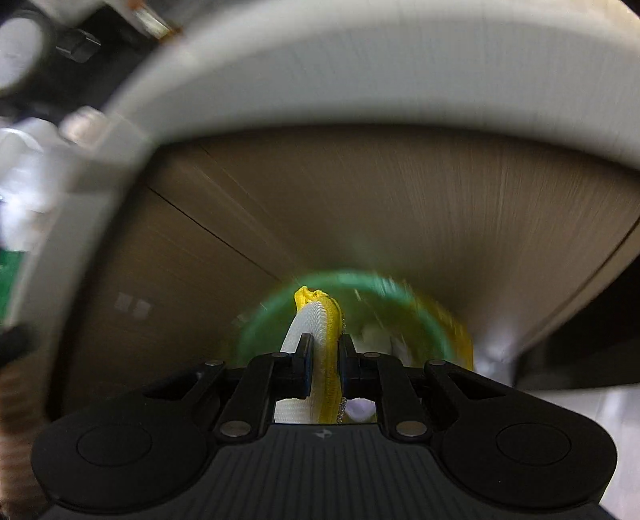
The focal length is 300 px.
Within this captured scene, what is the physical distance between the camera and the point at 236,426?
0.188 feet

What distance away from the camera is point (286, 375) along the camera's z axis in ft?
0.289

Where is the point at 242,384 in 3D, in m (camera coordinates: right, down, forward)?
(-0.022, 0.031, 0.074)

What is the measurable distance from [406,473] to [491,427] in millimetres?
24

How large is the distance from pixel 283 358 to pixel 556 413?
8.2 centimetres

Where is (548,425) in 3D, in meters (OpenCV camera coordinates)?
(0.052, 0.036, 0.047)

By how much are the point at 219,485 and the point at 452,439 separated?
0.046 meters

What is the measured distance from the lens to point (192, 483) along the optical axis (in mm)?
38

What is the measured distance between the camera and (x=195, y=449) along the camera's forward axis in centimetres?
4.7

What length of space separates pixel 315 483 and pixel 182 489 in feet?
0.077

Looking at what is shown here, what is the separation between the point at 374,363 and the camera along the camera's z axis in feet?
0.297

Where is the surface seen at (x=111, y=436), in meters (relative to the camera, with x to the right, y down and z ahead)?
(-0.046, 0.036, 0.044)

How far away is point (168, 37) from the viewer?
31.6 centimetres

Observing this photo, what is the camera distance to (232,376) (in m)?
0.082

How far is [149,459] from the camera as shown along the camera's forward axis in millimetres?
41

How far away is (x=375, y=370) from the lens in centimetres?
8.9

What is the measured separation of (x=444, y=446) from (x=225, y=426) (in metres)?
0.047
